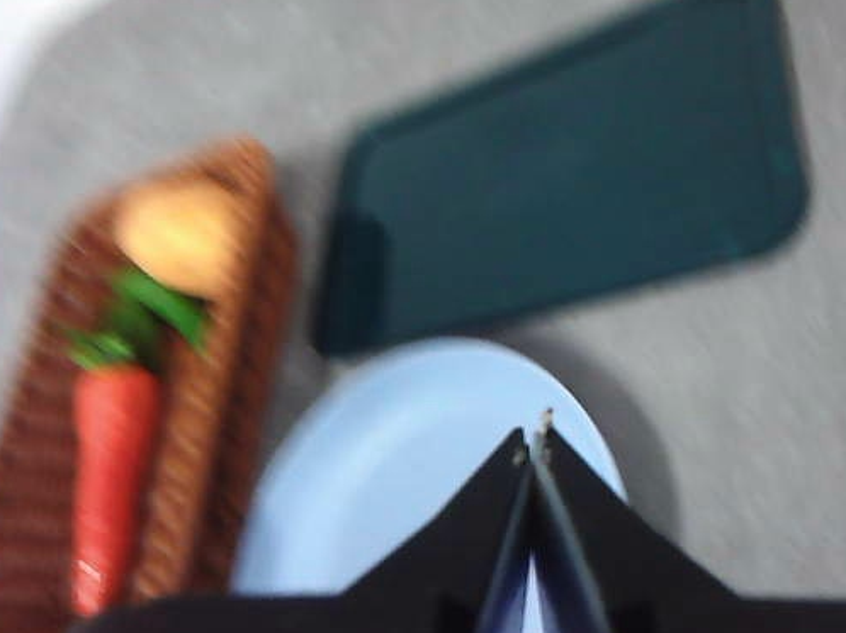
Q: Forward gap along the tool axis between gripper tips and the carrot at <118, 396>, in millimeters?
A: ~287 millimeters.
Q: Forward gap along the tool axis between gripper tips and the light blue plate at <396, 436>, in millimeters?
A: ~219 millimeters.
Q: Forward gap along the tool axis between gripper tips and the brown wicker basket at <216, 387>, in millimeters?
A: ~223 millimeters.
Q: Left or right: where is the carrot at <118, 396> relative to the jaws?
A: Left.
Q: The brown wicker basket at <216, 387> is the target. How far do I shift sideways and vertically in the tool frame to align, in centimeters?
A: 15.1 centimeters to the left, 10.0 centimeters down.
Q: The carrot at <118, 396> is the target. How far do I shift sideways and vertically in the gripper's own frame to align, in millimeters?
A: 238 millimeters to the left, 139 millimeters down.
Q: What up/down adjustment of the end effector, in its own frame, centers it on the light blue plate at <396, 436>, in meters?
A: 0.125 meters down.
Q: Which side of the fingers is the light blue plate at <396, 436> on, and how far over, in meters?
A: 0.067 meters to the left.
